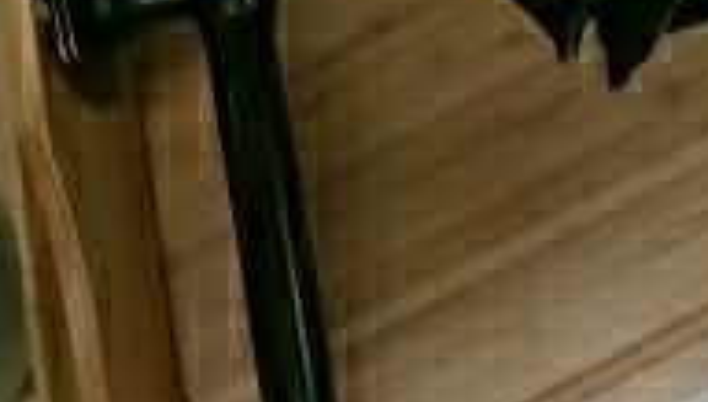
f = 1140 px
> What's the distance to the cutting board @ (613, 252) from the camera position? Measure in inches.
15.3 inches
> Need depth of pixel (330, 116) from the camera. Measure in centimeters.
41.0 centimeters
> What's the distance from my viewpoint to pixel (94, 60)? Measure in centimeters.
34.4 centimeters
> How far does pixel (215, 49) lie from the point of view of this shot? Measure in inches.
13.5 inches
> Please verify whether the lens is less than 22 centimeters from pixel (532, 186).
no
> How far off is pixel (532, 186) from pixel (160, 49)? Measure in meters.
0.143 meters
